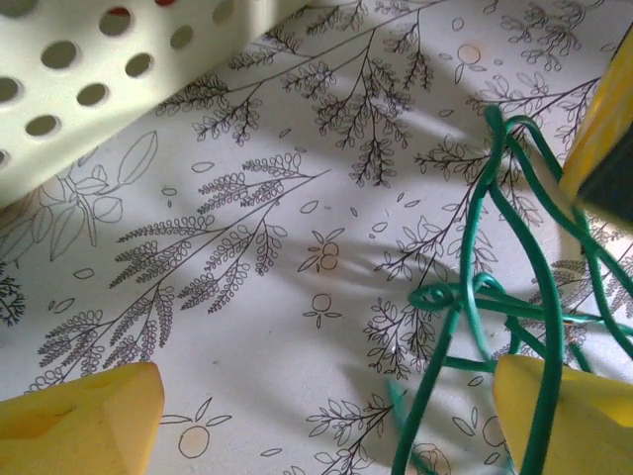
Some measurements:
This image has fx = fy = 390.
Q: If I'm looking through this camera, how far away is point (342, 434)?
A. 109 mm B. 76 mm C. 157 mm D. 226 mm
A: A.
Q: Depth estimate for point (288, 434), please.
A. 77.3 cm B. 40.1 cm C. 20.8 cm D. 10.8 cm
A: D.
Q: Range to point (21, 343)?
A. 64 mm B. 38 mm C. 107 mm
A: C.
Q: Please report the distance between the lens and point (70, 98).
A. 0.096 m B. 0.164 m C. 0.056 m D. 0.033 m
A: A.
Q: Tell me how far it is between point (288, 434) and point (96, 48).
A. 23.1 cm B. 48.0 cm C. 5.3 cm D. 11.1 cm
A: D.
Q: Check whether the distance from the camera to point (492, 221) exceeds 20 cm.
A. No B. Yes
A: A.
